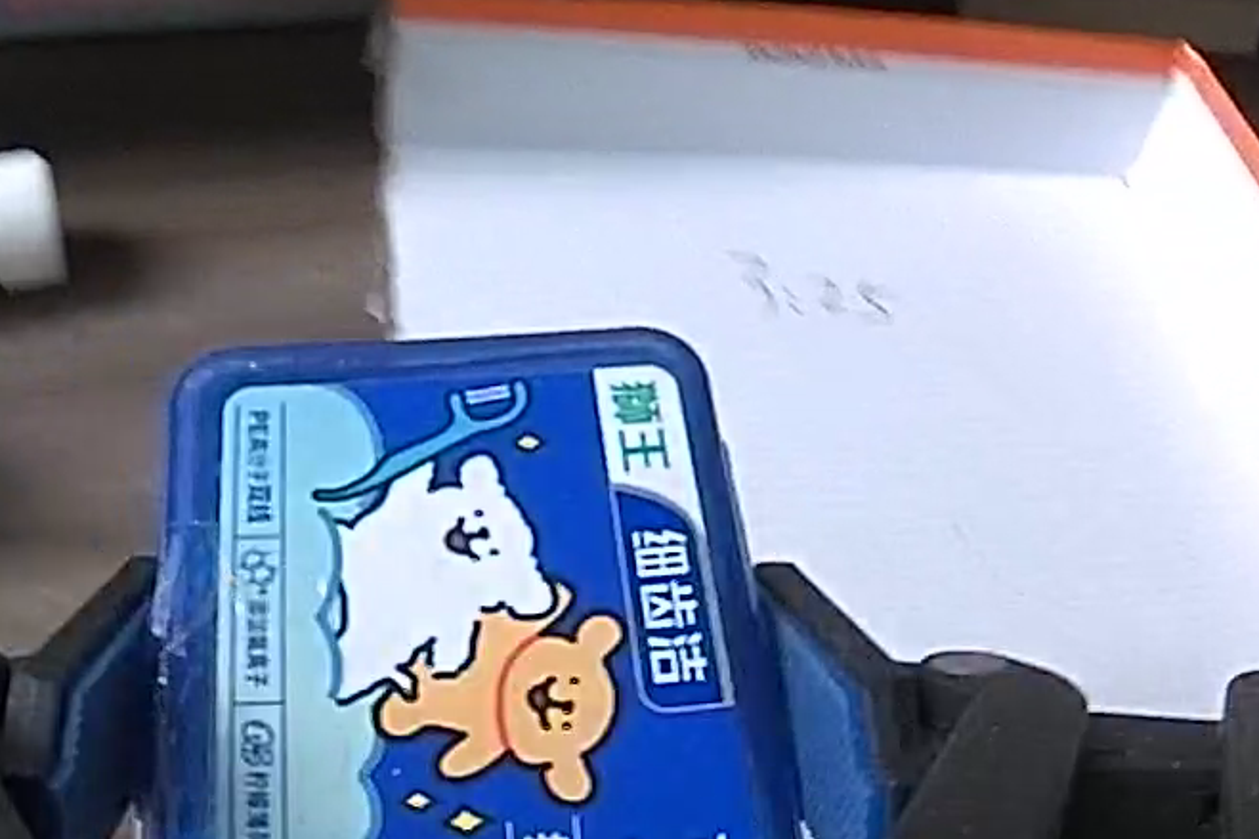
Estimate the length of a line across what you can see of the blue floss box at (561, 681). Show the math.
True size ≈ 5.5 cm
Opposite edges: (160, 675), (779, 685)
Size in pixels = √((779 − 160)² + (685 − 675)²) = 619 px
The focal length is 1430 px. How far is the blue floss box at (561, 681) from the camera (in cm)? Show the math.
Depth = focal length × true size ÷ size in pixels = 1430 × 5.5 ÷ 619 = 12.7 cm
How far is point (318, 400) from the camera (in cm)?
14.0
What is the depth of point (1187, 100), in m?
0.353
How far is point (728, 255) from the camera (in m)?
0.342
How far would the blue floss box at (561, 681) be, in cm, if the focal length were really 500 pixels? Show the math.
Depth = focal length × true size ÷ size in pixels = 500 × 5.5 ÷ 619 = 4.4 cm
